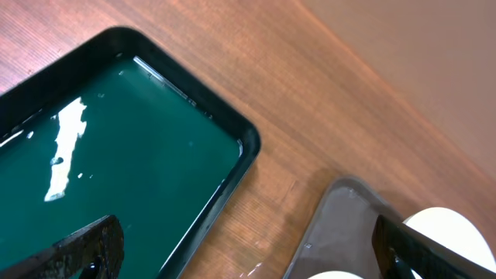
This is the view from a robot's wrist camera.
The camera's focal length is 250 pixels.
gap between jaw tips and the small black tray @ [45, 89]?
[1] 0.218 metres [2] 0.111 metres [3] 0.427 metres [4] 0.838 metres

[1]

